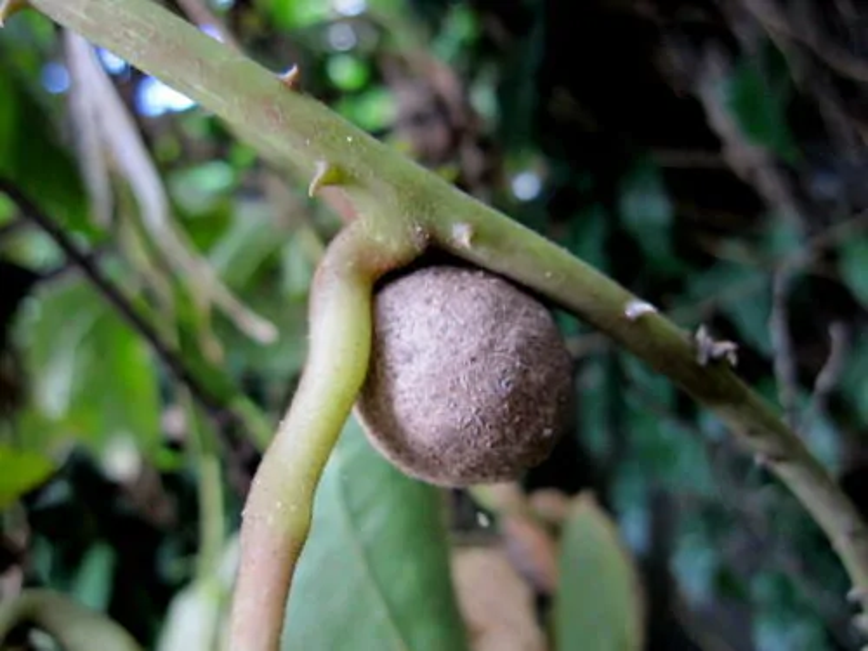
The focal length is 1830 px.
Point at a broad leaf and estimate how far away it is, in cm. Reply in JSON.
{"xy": [87, 372], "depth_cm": 44.2}
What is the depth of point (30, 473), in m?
0.36
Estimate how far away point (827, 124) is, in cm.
45.4
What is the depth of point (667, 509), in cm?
49.7
